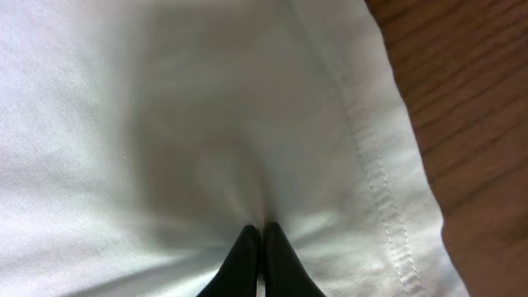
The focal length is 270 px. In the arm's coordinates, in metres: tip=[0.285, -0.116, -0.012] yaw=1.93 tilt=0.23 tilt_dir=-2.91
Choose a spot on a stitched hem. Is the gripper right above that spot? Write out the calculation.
Stitched hem: at (375, 190)
Going straight down, the gripper lands at: (260, 241)
Error right in the picture ≈ 0.040 m
Error up in the picture ≈ 0.020 m
Picture right, in the arm's axes = (cos(yaw), sin(yaw)) = (cos(1.93), sin(1.93)) = (-0.352, 0.936)
Picture up, in the arm's axes = (-sin(yaw), cos(yaw)) = (-0.936, -0.352)
Move = error right × picture right + error up × picture up = 0.040 × (-0.352, 0.936) + 0.020 × (-0.936, -0.352) = (-0.033, 0.030) m
Goal = tip + move = (0.285, -0.116) + (-0.033, 0.030) = (0.252, -0.086) m
Length of the move = √((-0.033)² + 0.030²) = 0.045 m
Lined up (within 0.02 m)? 0.045 ≥ 0.02, so no
